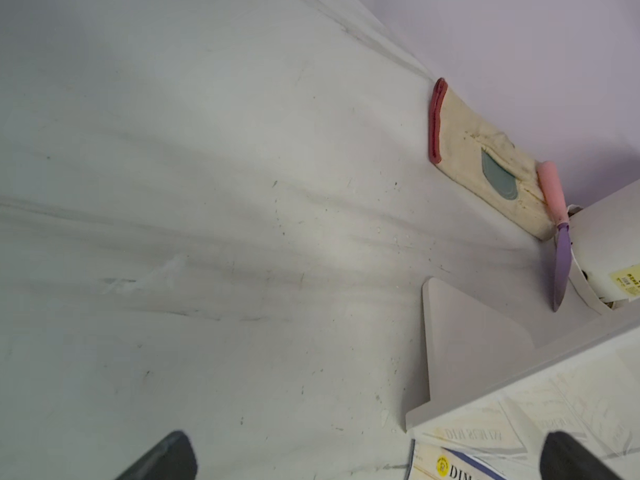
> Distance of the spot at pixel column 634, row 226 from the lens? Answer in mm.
It's roughly 384 mm from the lens.
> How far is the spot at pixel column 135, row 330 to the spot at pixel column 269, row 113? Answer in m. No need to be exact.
roughly 0.18 m
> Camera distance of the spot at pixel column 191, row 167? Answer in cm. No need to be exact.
The camera is 25 cm from the spot at pixel column 191, row 167.
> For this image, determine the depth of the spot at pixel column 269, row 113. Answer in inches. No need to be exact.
12 in or so.
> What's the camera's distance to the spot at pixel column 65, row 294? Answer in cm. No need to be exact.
I'd estimate 19 cm.
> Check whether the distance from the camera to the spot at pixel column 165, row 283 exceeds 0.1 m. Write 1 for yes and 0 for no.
1
